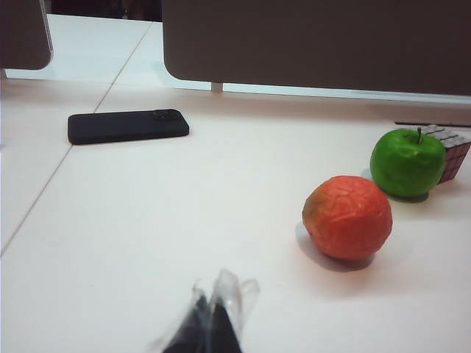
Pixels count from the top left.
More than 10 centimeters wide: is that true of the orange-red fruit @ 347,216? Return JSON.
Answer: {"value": false}
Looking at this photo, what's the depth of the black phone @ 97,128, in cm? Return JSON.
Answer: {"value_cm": 46.5}
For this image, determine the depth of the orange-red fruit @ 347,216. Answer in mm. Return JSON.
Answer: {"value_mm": 269}
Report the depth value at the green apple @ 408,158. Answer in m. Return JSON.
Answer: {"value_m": 0.367}
